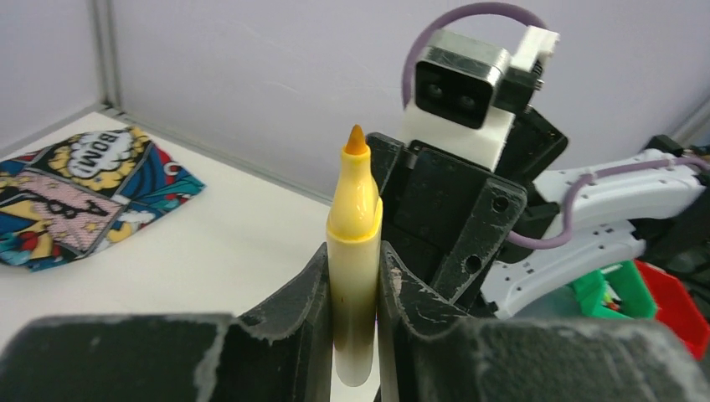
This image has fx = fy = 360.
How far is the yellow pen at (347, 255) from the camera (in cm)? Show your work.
Actual size ≈ 1.4 cm
Edges: (328, 254), (379, 257)
Apparent size = sqrt((379 - 328)^2 + (257 - 254)^2) = 51 px
Distance = focal length * actual size / apparent size = 360 * 1.4 / 51 = 9.9 cm
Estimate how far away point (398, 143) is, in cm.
19.5
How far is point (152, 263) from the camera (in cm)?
51.7
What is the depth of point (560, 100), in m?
0.60
